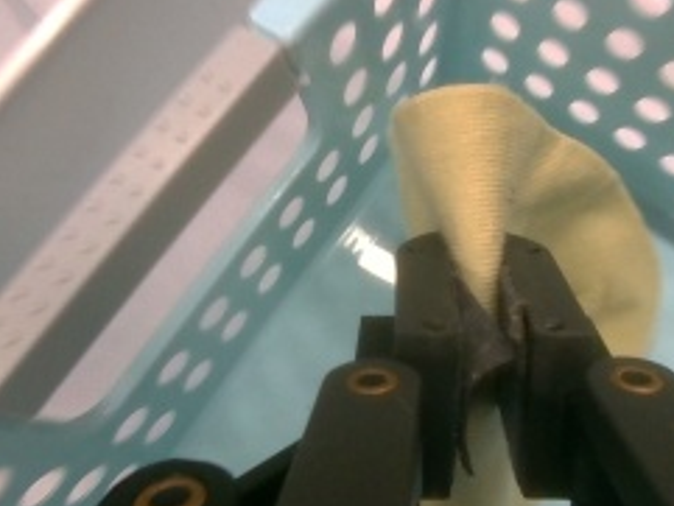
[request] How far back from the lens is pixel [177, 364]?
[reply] approximately 5.6 in
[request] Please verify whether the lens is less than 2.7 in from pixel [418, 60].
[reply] no
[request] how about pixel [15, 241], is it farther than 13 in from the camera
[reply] no
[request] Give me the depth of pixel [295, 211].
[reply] approximately 5.9 in
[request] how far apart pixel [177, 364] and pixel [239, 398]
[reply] approximately 1.4 in
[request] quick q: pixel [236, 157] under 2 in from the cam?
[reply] no
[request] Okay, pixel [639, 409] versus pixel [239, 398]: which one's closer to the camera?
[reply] pixel [639, 409]
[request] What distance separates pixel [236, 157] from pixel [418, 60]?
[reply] approximately 2.8 in
